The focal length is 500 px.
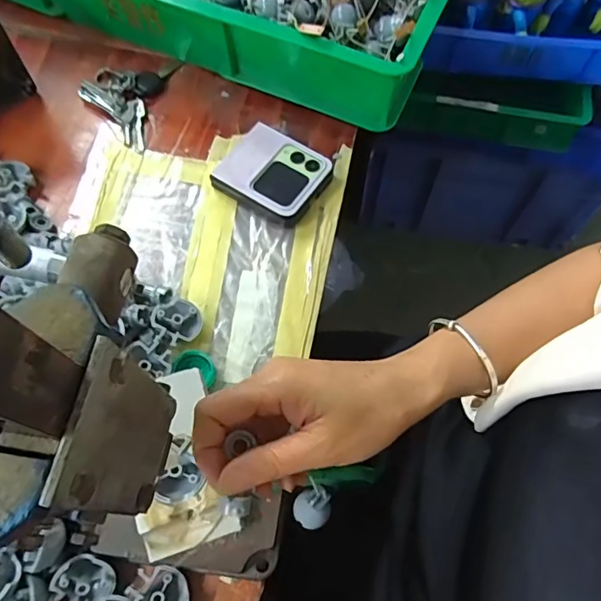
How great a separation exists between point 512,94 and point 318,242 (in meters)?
0.584

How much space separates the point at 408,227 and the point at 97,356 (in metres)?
1.170

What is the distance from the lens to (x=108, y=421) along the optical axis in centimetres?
17.1

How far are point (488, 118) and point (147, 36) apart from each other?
55.9cm

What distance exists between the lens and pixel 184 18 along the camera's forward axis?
48.0 centimetres

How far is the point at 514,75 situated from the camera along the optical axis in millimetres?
845

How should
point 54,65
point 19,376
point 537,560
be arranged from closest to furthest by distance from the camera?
point 19,376
point 537,560
point 54,65

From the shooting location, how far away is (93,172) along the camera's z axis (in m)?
0.486

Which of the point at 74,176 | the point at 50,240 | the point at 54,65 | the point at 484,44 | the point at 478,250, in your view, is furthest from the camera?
the point at 478,250

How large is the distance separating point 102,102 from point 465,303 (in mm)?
996

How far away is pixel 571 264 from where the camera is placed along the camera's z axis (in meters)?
0.364

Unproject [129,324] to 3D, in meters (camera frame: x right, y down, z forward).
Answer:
(-0.130, 0.019, 0.391)

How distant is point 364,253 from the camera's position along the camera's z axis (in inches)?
48.98

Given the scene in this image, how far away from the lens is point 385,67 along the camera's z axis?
1.388 ft

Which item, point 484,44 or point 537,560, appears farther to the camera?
point 484,44

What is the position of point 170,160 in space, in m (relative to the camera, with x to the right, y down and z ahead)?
(-0.122, -0.132, 0.490)

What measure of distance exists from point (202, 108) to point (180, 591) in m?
0.429

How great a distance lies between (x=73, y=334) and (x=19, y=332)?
0.038 m

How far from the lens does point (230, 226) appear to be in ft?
1.490

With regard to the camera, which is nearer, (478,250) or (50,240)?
(50,240)

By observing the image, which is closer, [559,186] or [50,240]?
[50,240]

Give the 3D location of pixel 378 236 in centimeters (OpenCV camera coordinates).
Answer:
(19.9, -16.1, 126.7)

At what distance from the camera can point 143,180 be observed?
47.9 cm
